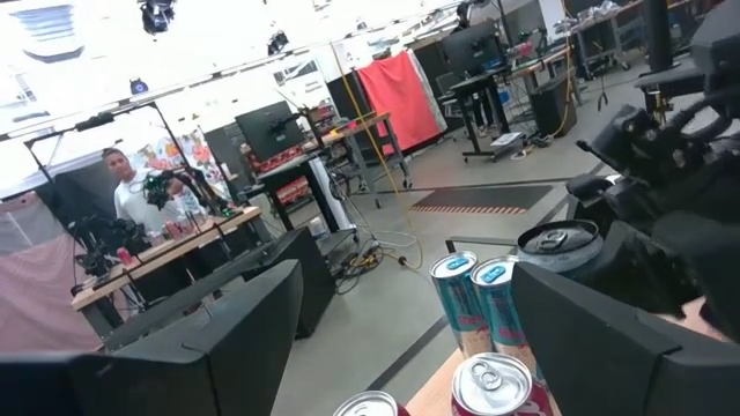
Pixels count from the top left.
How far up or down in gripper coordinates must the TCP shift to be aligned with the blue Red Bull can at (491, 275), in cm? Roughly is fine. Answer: Move 12 cm down.
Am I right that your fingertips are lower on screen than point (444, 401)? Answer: No.
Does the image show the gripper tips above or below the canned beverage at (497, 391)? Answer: The gripper tips appear above the canned beverage at (497, 391) in the image.
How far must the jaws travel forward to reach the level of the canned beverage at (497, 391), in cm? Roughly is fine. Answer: 9 cm ahead.
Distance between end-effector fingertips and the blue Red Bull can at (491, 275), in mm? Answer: 262 mm away.
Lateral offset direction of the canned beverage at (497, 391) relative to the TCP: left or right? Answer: The answer is right.
